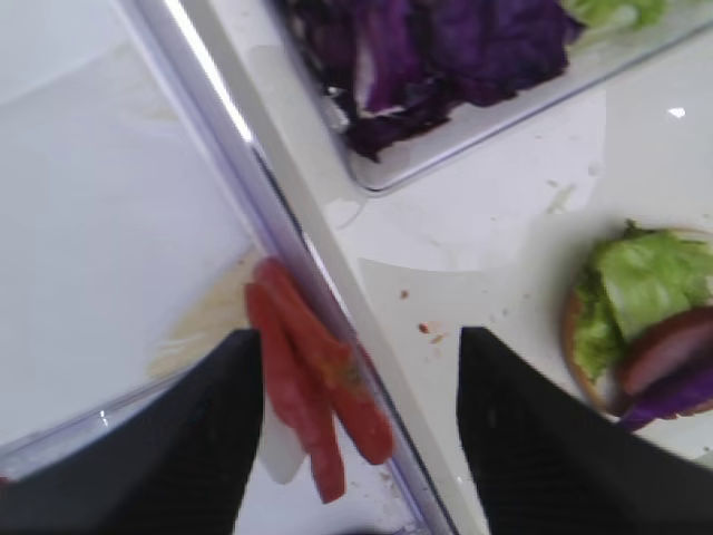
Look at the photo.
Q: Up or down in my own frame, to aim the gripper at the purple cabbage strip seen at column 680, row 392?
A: down
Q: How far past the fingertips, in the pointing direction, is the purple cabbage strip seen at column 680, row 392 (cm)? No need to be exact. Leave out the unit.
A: 9
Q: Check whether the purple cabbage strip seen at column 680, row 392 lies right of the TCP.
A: yes
